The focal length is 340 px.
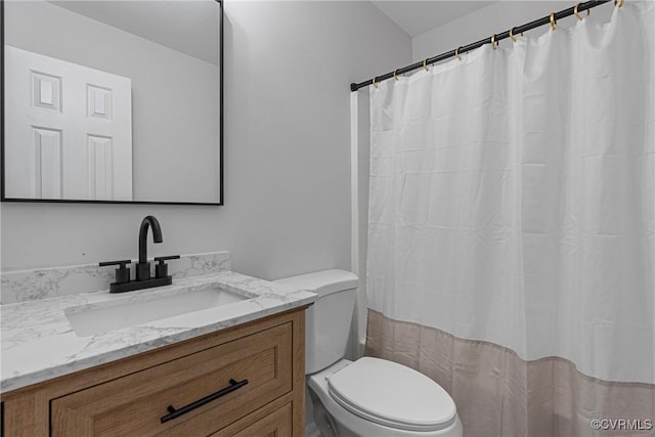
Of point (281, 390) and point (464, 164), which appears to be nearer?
point (281, 390)

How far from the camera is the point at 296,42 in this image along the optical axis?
1.62m

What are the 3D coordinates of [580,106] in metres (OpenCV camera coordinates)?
(0.95, -0.42, 1.26)

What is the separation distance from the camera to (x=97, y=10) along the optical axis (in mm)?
1053

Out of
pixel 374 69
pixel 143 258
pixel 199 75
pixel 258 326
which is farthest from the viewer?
pixel 374 69

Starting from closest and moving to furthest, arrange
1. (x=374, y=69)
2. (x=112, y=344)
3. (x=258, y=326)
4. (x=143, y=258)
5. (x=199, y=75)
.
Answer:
(x=112, y=344), (x=258, y=326), (x=143, y=258), (x=199, y=75), (x=374, y=69)

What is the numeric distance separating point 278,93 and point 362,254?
1.02 meters

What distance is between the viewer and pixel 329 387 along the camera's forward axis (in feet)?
4.61

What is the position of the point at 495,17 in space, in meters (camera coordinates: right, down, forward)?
(0.99, -1.19, 1.99)

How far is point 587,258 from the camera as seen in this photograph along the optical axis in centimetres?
124

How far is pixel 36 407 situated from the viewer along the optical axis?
0.56 m

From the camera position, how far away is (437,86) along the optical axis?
1.63 meters

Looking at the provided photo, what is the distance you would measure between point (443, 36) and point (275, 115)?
141cm

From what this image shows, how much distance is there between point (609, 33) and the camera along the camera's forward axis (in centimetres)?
118

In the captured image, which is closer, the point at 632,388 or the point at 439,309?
the point at 632,388

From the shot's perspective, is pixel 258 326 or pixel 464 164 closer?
pixel 258 326

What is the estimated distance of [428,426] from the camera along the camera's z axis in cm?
113

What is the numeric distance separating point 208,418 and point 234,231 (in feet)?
2.41

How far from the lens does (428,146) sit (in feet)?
5.48

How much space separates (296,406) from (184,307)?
0.47 metres

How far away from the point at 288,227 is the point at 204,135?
21.8 inches

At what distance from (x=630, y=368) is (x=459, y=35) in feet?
6.43

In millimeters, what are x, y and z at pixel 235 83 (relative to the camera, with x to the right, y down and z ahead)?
(-376, -555, 1387)
